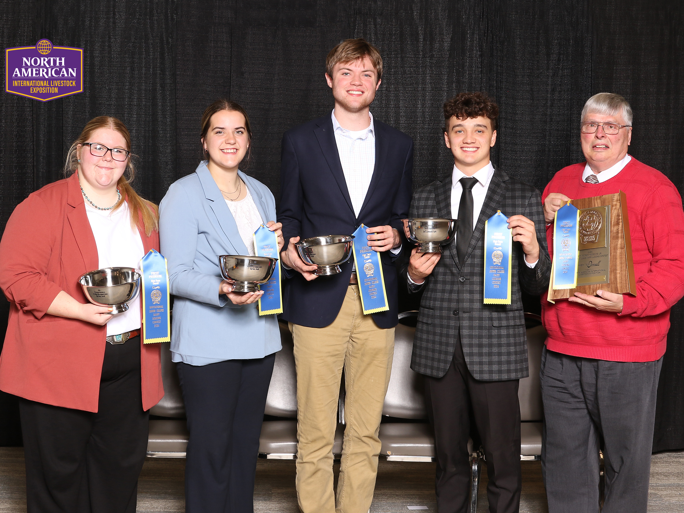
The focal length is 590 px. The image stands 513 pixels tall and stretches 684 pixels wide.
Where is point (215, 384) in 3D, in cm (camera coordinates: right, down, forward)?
(-45, 45, 210)

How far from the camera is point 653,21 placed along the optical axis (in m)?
3.49

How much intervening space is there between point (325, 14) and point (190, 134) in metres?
1.03

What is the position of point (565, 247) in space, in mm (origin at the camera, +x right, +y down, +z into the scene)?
(843, -36, 2220)

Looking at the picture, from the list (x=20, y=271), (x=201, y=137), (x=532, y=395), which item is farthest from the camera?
(x=532, y=395)

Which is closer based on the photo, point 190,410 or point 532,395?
point 190,410

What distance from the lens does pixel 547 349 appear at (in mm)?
2493

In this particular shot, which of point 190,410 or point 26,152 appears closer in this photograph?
point 190,410

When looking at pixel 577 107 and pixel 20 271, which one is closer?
pixel 20 271

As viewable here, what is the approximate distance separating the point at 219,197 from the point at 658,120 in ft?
9.17

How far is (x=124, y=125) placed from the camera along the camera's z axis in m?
2.07

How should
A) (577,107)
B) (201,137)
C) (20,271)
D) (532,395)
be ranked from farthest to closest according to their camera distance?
1. (577,107)
2. (532,395)
3. (201,137)
4. (20,271)

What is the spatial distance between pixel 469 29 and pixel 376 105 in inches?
26.8

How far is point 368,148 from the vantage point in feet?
7.80

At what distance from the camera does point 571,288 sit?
2222 mm

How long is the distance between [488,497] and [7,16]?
3704mm

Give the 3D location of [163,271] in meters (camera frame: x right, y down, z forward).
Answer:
(-0.60, 0.05, 2.00)

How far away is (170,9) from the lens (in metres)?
3.43

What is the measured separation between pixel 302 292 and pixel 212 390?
1.65 feet

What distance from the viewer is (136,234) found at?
6.79ft

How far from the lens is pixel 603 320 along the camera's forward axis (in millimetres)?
2275

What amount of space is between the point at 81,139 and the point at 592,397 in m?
2.14

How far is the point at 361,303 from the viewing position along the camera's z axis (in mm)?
2292
